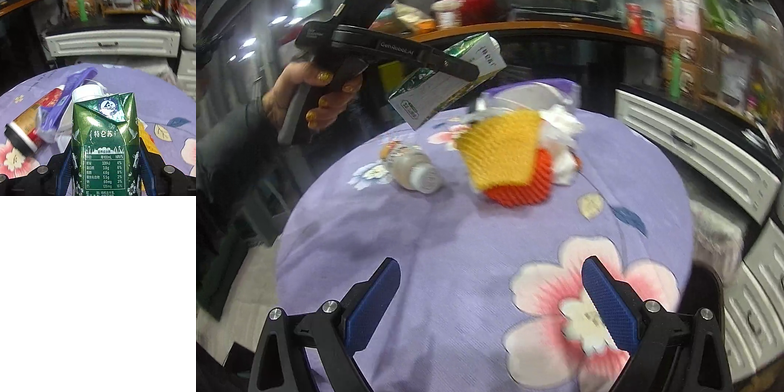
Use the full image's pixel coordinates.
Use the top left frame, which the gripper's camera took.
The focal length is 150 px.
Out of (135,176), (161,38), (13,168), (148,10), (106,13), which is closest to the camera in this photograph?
(135,176)

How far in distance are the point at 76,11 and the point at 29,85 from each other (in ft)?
2.373

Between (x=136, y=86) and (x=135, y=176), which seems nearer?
(x=135, y=176)

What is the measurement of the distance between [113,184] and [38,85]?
0.454 m

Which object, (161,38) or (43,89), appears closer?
(43,89)

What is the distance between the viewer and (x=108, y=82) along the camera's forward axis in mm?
425

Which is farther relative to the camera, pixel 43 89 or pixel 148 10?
pixel 148 10

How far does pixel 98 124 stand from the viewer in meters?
0.092

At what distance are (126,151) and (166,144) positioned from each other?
228 millimetres

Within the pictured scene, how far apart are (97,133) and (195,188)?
0.067 meters

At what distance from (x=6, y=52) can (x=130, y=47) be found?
4.147ft

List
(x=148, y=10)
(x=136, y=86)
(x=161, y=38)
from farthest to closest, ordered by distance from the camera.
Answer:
(x=148, y=10), (x=161, y=38), (x=136, y=86)

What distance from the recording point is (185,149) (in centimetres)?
25.0

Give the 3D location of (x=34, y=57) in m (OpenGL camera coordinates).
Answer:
(-0.653, 0.415, -1.378)

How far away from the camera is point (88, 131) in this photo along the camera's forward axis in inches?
3.59

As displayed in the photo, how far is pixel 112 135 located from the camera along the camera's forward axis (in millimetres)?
88

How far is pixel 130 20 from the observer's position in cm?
75.3

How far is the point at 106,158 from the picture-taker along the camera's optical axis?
83mm

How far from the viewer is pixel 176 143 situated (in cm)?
26.4

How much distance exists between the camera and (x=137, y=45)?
759mm

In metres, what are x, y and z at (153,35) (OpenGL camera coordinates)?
(0.286, 0.332, -0.691)

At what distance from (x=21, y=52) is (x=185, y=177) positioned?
5.386ft

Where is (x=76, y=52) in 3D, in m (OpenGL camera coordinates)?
(-0.131, 0.281, -0.872)
